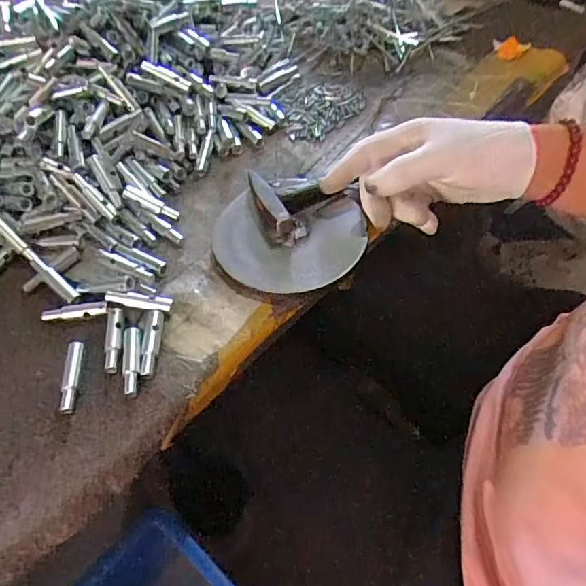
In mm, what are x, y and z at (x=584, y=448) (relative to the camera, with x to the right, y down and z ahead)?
(150, 80, 255)

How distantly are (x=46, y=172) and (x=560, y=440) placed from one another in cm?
43.5

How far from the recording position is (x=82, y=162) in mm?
434

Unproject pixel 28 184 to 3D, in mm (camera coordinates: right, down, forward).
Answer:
(-227, -93, 426)

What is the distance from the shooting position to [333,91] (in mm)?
539

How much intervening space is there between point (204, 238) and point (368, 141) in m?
0.16

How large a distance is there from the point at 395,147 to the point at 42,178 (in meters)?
0.30

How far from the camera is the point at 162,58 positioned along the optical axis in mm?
509

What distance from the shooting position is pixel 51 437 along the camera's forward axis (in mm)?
329

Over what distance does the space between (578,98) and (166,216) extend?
0.54 m

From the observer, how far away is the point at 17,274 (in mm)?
410

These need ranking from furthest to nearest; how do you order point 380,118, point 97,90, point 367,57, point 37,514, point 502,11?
point 502,11 > point 367,57 > point 380,118 > point 97,90 > point 37,514

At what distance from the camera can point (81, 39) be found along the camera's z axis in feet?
1.55

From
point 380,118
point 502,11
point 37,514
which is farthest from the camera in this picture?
point 502,11

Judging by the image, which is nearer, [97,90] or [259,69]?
[97,90]

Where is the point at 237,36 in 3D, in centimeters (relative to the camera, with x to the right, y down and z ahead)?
(-6.2, -28.8, 55.8)

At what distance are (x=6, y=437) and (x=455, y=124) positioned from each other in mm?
396

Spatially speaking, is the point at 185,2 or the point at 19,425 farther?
the point at 185,2

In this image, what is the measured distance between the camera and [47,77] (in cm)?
45.4

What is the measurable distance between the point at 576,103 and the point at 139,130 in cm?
53.6

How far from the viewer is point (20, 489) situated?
309mm

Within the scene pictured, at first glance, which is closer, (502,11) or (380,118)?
(380,118)

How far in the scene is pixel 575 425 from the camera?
26.8cm
